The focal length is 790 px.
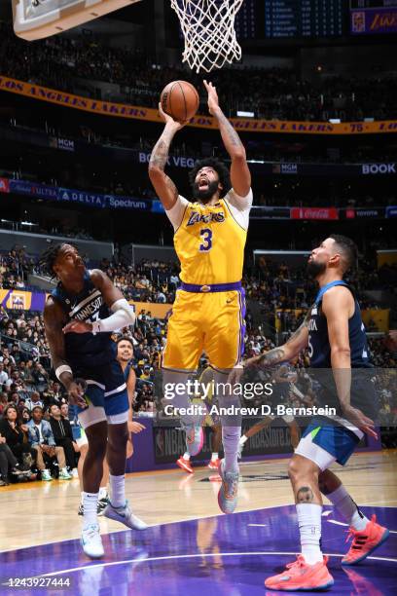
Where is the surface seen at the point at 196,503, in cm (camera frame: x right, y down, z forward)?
(-3, 248, 955)

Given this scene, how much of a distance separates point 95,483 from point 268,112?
3355 centimetres

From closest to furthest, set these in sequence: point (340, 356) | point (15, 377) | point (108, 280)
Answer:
point (340, 356) < point (108, 280) < point (15, 377)

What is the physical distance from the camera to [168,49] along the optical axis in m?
39.9

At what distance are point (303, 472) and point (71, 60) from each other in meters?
31.2

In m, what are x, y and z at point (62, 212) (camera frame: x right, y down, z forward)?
(-6.05, -3.79, 35.31)

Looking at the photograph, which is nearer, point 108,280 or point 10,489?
point 108,280

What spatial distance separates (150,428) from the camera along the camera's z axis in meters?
14.8

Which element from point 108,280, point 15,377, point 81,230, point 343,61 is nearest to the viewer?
point 108,280

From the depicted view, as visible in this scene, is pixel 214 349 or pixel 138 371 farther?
pixel 138 371

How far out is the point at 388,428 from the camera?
20.2 m

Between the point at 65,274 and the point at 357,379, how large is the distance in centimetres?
241

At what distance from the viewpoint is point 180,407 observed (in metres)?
6.89

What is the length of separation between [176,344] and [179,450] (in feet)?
31.6

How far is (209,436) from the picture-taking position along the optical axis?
15.8 metres

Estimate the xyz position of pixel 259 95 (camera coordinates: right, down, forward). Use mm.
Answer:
(3006, -9979, 39188)

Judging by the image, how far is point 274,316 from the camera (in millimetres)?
30219

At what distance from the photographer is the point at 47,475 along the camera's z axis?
42.4 feet

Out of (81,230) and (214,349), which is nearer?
(214,349)

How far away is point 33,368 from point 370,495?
9683 millimetres

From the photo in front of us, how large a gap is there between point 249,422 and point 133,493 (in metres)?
5.26

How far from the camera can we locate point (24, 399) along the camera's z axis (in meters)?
15.1

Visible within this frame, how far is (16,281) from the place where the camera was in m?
23.3
